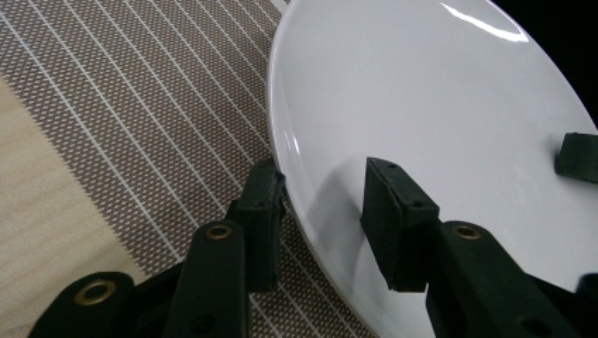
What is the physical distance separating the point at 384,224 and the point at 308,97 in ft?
0.197

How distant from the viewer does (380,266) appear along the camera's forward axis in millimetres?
87

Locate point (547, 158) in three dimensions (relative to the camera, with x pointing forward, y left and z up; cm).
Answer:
(18.1, -14.9, 0.6)

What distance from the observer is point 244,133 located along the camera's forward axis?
15.3cm

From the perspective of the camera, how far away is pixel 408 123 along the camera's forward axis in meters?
0.161

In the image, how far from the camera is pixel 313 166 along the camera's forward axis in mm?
106

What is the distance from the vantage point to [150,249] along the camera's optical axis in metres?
0.116

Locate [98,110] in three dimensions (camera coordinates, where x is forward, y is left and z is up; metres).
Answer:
(0.129, 0.085, 0.025)

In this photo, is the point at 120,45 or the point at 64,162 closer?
the point at 64,162

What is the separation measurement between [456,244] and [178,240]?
3.92 inches

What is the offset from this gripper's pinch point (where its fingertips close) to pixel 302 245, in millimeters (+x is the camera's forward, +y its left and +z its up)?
(28, 8, -29)

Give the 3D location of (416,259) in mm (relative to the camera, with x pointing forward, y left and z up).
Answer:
(75, -29, -23)

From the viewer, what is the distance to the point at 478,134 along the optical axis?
0.176 m

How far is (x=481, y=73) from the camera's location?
7.42 inches

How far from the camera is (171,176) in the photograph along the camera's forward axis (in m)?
0.130

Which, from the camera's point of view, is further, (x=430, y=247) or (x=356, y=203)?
(x=356, y=203)

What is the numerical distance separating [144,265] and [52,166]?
0.051 m

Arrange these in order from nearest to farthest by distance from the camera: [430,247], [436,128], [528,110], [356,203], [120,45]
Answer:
[430,247] → [356,203] → [120,45] → [436,128] → [528,110]

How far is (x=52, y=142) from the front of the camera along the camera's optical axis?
11.7 cm

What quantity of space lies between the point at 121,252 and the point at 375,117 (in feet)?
0.401

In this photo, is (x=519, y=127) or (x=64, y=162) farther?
(x=519, y=127)

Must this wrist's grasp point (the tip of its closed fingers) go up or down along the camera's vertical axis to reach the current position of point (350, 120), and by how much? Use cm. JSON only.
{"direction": "up", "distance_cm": 2.8}

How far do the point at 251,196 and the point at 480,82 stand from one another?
17.6cm

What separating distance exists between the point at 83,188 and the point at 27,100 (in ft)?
0.140

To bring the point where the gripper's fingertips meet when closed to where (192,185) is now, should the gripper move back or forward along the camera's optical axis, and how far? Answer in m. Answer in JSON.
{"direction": "forward", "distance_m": 0.019}

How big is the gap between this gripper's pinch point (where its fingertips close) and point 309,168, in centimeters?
1.3

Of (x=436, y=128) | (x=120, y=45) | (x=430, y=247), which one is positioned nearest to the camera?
(x=430, y=247)
